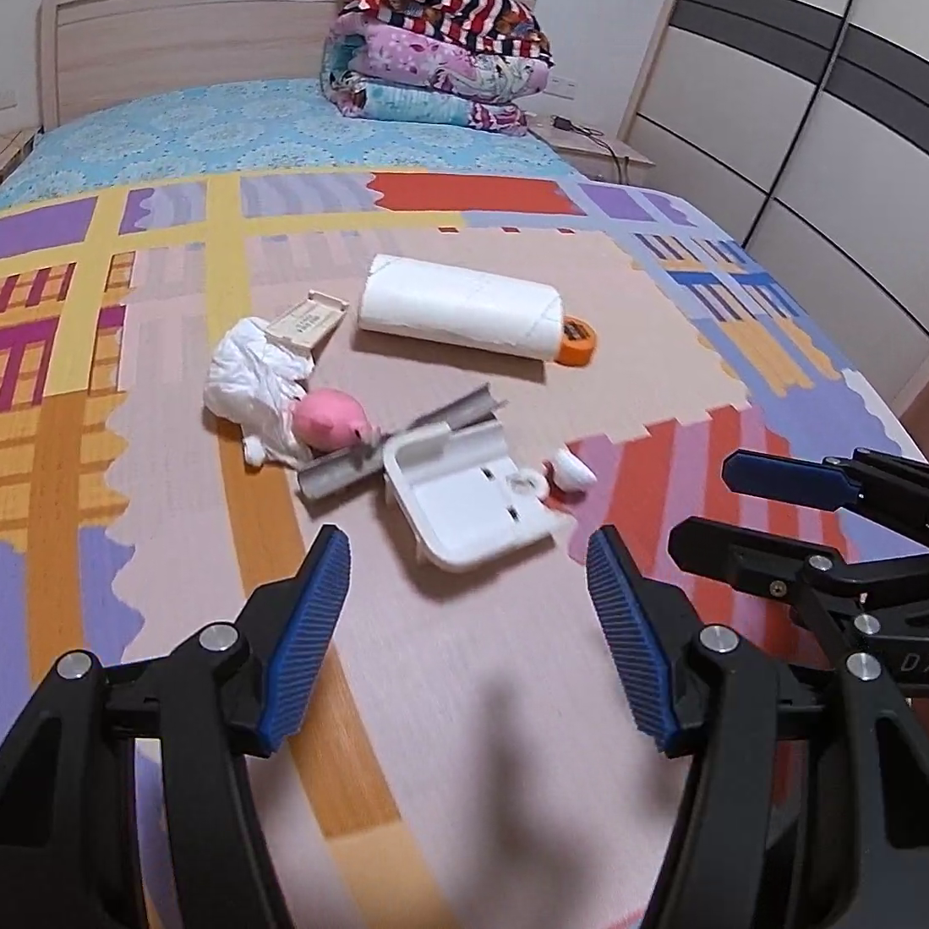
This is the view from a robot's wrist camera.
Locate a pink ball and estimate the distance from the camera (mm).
(329, 420), 189 mm
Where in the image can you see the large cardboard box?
Not in view.
